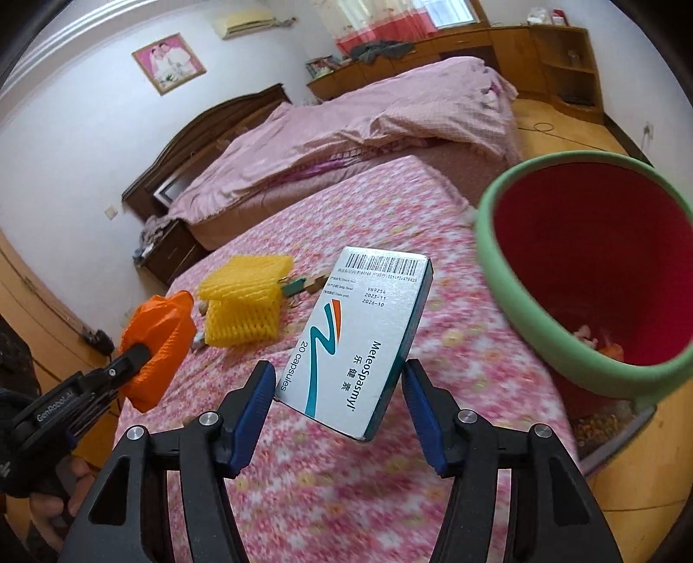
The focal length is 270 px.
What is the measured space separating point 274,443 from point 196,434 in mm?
128

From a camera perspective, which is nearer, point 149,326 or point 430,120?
point 149,326

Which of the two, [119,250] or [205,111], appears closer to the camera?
[119,250]

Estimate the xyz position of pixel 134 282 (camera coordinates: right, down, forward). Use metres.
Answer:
(-1.567, -0.108, 1.588)

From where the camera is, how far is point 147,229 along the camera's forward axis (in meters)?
1.541

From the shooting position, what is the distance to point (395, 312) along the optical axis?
111 mm

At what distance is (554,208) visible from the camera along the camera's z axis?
0.215 metres

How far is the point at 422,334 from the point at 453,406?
98 millimetres

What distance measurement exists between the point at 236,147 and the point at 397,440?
2.250 m

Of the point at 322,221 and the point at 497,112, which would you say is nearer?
the point at 322,221

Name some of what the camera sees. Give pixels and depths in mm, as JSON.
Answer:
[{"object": "box", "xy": [359, 342], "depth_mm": 111}, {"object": "bin", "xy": [511, 276], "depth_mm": 142}]

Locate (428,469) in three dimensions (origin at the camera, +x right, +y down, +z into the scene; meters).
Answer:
(0.048, 0.094, 0.118)

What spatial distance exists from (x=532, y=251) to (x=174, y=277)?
1.904 meters

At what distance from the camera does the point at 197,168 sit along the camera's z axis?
179.6 centimetres

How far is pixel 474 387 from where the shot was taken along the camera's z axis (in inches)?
5.33

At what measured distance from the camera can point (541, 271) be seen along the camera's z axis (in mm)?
271

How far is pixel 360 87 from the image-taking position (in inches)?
94.81

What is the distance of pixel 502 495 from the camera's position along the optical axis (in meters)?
0.087
